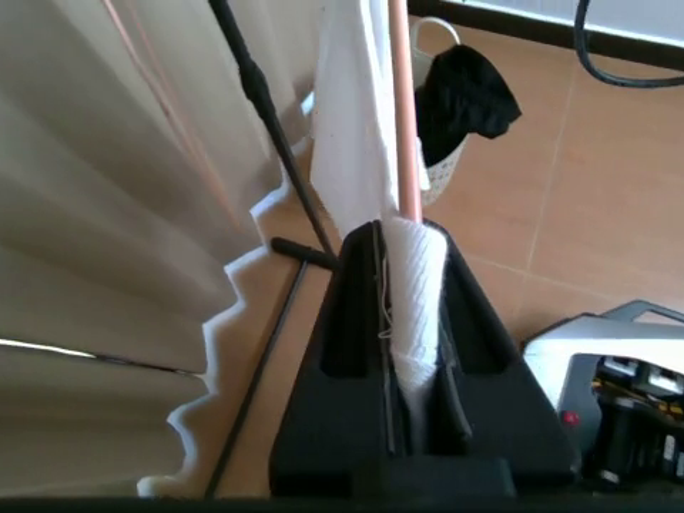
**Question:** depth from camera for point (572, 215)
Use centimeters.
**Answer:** Around 130.5 cm

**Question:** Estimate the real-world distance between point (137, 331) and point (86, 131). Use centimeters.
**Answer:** Around 41.7 cm

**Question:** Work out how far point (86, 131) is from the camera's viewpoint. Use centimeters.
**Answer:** Around 72.2 cm

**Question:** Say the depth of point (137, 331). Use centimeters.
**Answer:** Around 95.8 cm

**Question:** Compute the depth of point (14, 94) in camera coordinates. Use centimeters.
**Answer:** Around 59.9 cm

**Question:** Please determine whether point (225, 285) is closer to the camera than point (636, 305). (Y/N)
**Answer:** N

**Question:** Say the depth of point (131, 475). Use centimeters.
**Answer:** Around 103.2 cm

